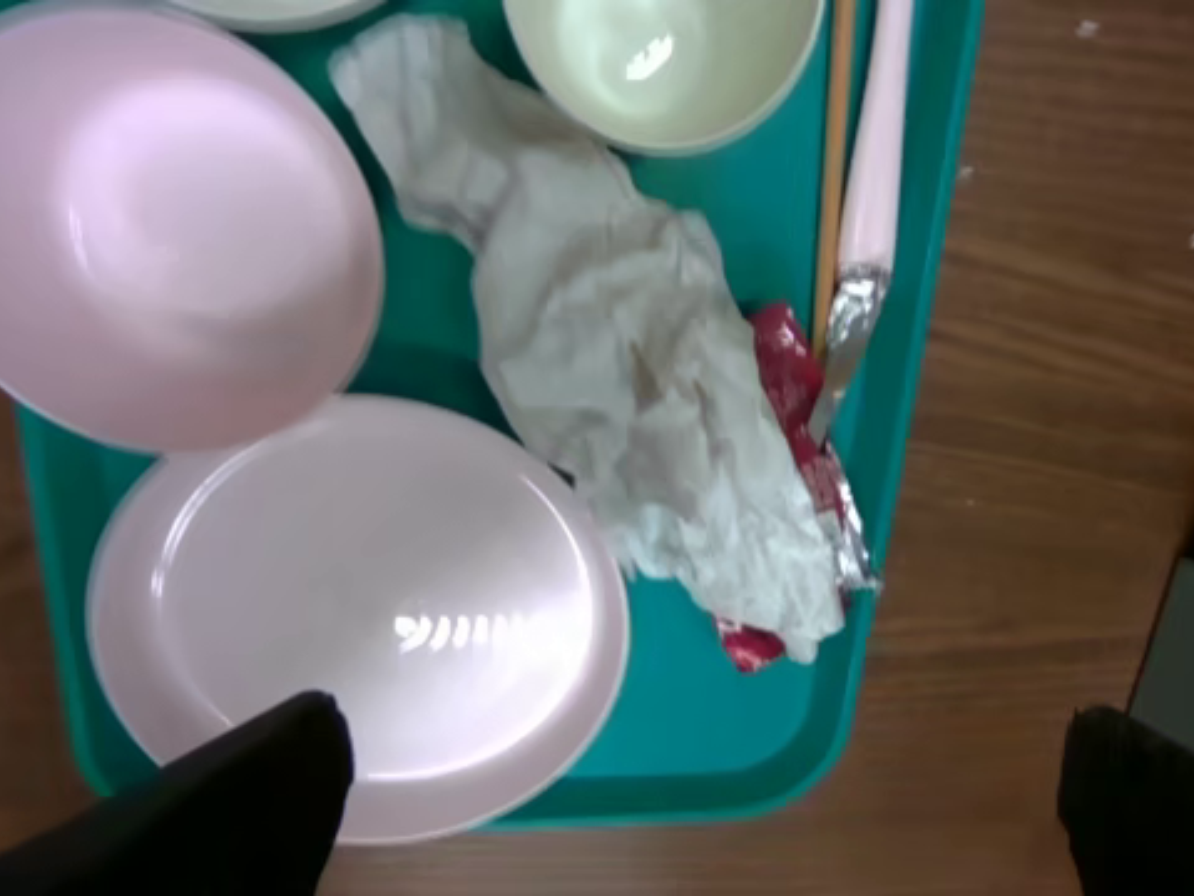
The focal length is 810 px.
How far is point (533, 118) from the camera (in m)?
0.235
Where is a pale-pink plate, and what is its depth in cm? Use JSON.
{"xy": [366, 561], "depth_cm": 30.3}
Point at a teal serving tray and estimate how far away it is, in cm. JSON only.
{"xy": [720, 742], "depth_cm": 36.3}
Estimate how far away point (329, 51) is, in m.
0.250
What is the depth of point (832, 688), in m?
0.352
